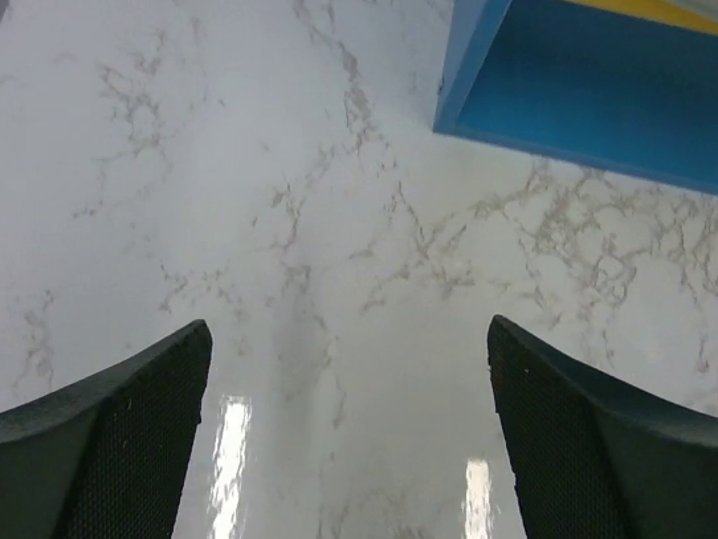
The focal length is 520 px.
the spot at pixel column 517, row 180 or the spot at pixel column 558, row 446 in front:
The spot at pixel column 558, row 446.
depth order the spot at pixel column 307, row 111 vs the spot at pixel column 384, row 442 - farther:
The spot at pixel column 307, row 111.
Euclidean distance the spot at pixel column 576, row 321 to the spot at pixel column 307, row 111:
0.230 m.
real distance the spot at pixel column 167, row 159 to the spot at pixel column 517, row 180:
0.239 m.
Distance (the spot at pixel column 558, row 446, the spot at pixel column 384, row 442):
0.214 m.
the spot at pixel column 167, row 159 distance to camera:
0.343 m.
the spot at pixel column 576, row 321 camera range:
0.334 m.
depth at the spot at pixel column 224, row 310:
0.317 m.
